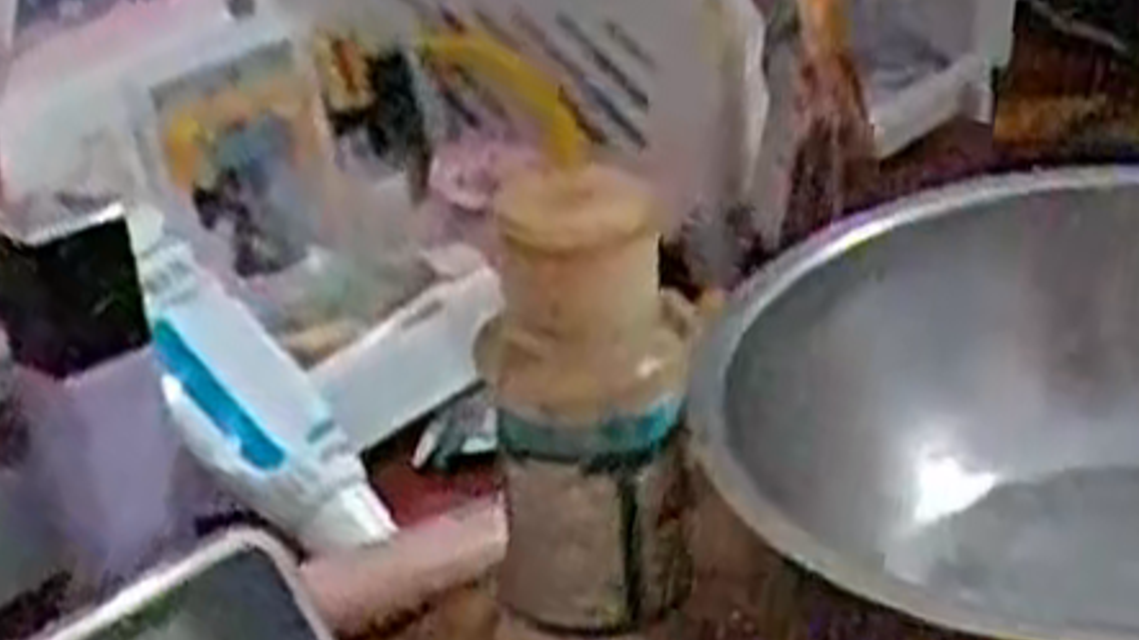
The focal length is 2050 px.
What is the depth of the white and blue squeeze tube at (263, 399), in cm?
61.2
